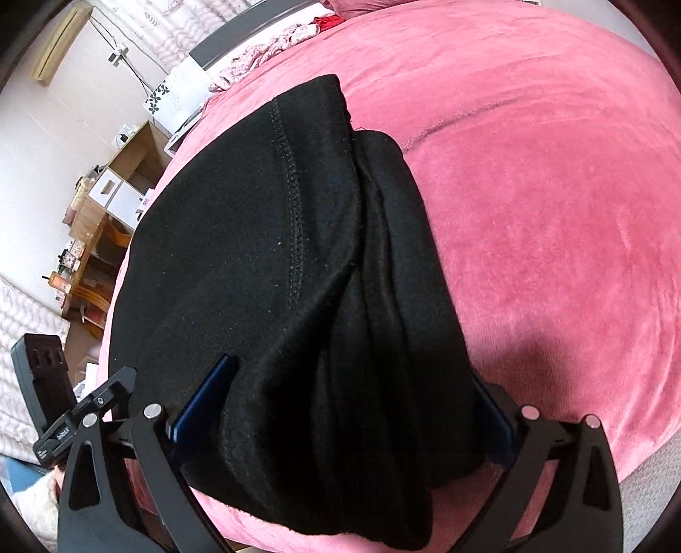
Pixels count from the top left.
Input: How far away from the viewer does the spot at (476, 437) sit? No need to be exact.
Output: Roughly 69 millimeters.
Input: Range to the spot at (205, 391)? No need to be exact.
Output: Its depth is about 84 millimeters.
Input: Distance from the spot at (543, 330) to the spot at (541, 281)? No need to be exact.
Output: About 20 millimeters apart.
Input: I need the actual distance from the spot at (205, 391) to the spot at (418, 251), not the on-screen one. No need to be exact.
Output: Around 98 millimeters.
